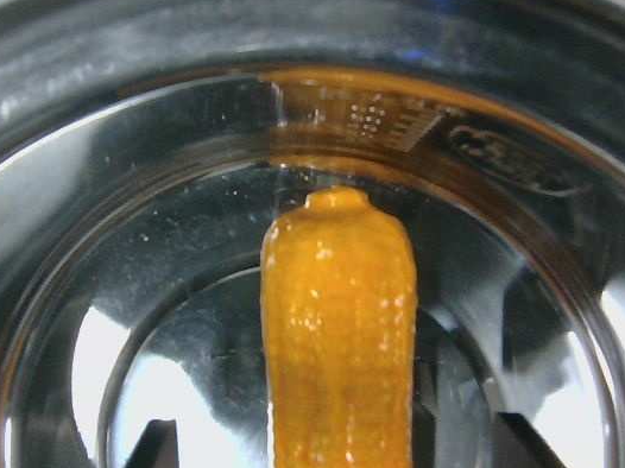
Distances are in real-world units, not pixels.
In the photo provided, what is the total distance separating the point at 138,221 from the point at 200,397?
68 millimetres

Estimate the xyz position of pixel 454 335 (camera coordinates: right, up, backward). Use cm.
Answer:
(4.9, -3.5, -19.2)

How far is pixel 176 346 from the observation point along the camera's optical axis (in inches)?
7.58

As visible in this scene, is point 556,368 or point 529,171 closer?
point 529,171

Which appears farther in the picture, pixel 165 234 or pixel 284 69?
pixel 165 234

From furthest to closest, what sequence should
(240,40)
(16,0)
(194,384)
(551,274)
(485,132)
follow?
(194,384), (551,274), (485,132), (240,40), (16,0)

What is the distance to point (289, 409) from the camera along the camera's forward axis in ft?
0.471

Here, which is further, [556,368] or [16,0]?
[556,368]

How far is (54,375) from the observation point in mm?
174

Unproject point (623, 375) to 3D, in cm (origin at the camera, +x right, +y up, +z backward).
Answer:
(8.9, -4.1, -16.1)

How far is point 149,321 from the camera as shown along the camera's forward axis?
0.189m

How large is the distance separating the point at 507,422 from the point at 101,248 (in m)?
0.126

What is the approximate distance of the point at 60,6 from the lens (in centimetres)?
9.8

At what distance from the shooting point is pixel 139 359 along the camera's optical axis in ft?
0.628

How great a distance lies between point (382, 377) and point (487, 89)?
0.075 metres

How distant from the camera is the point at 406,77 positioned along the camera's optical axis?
0.120 metres

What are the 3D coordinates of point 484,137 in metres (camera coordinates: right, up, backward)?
(0.043, 0.024, -0.137)

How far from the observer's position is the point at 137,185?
0.157 m

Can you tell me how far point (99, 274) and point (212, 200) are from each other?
1.68 inches

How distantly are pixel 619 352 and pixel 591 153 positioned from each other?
68mm

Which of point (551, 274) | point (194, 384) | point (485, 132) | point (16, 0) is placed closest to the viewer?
point (16, 0)

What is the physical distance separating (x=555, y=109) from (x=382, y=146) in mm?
52

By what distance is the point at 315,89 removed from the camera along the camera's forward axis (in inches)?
5.08
